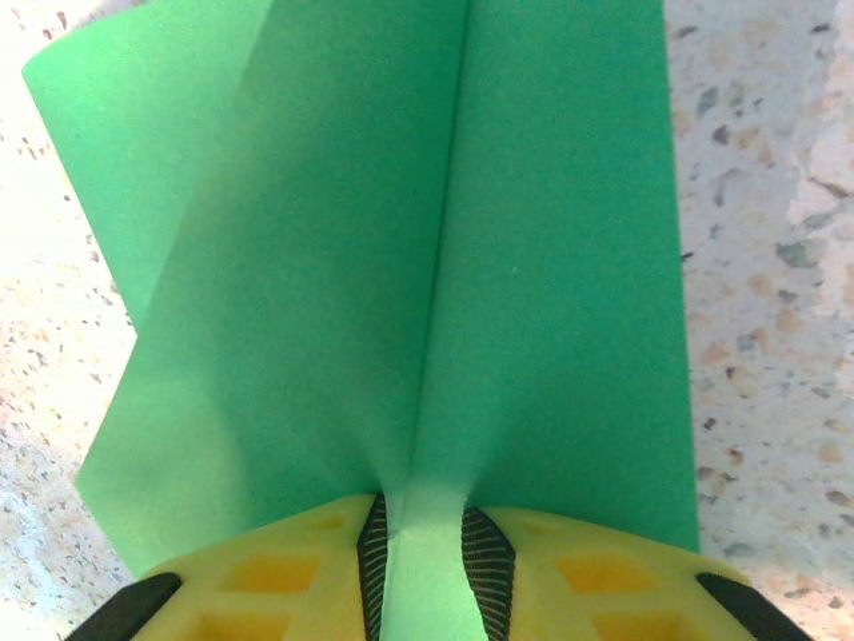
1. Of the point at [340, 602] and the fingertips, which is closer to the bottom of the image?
the point at [340, 602]
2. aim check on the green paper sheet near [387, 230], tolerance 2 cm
no
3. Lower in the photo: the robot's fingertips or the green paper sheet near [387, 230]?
the robot's fingertips
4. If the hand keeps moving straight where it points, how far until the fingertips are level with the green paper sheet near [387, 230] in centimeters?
about 0.5 cm
